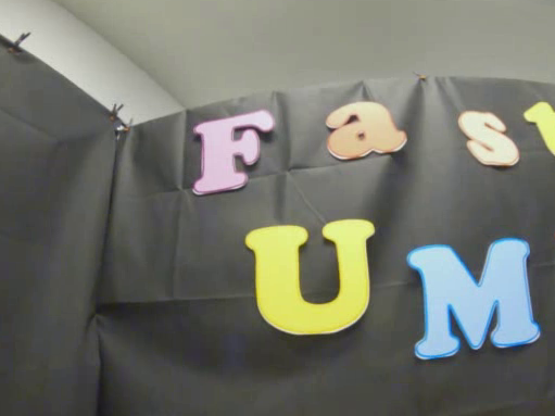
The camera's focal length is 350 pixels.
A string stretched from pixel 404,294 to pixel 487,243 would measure 11.3in.
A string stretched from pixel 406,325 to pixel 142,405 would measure 32.1in.
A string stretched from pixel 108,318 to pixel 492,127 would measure 58.3in.
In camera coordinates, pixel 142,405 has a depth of 32.5in.
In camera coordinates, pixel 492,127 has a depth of 38.0in.
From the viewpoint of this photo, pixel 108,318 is 39.5in away.
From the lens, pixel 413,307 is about 31.8in away.
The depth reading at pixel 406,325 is 31.2in.
